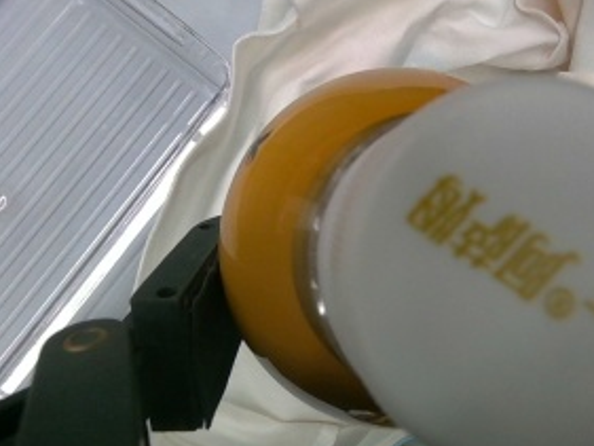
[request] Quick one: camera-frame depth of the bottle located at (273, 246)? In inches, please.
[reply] Relative to the camera, the bottle located at (273, 246) sits at a depth of 3.1 inches.
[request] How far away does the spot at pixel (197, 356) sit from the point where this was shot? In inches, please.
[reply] In this image, the depth of the spot at pixel (197, 356) is roughly 3.1 inches.
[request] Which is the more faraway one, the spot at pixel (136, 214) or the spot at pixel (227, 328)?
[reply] When the spot at pixel (136, 214) and the spot at pixel (227, 328) are compared by camera distance, the farther is the spot at pixel (136, 214).
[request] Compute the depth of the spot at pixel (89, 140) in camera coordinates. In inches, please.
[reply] The spot at pixel (89, 140) sits 10.7 inches from the camera.
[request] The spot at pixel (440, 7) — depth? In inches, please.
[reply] The camera sees the spot at pixel (440, 7) at a depth of 8.4 inches.
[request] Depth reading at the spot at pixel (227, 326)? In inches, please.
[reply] In camera coordinates, the spot at pixel (227, 326) has a depth of 3.6 inches.
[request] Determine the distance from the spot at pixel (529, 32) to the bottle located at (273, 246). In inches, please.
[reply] The actual distance between the spot at pixel (529, 32) and the bottle located at (273, 246) is close to 9.3 inches.
